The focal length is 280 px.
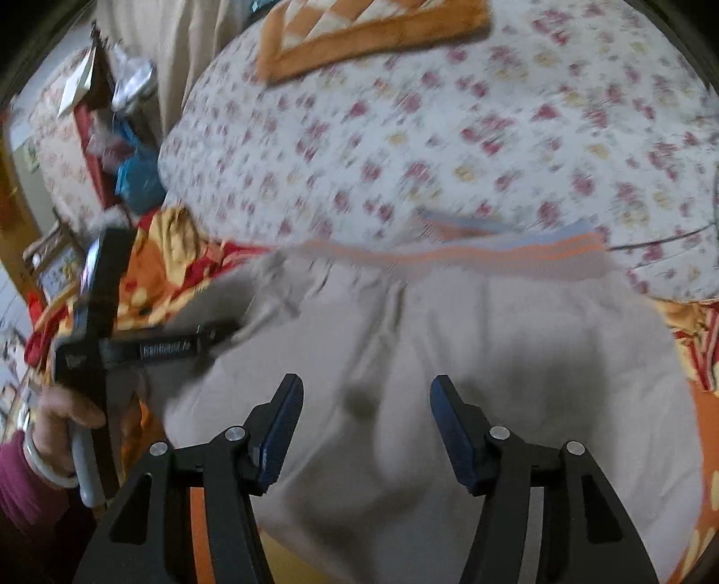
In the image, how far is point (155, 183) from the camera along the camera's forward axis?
0.71m

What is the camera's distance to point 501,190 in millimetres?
252

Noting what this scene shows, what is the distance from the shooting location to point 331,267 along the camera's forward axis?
0.26 meters

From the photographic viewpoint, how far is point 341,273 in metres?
0.25

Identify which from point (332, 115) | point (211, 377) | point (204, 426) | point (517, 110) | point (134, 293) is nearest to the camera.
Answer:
point (204, 426)

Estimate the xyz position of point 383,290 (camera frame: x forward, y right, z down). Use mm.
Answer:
(221, 15, -13)

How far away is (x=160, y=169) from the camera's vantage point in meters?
0.62

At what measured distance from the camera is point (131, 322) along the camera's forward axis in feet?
1.26

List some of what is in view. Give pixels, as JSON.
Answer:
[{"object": "trousers", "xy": [494, 351]}, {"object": "orange quilted cloth", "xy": [369, 35]}]

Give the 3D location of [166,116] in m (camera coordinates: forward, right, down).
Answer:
(0.552, -0.643, -0.617)

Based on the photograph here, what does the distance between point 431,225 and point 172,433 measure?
0.987 feet

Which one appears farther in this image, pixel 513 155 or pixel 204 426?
pixel 513 155

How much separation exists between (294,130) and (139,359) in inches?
15.77

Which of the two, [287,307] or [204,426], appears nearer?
[204,426]

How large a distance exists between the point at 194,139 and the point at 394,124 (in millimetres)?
538

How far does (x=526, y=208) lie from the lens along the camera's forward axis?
0.24 m

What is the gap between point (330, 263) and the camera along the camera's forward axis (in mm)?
267

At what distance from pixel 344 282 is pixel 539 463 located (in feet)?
0.68
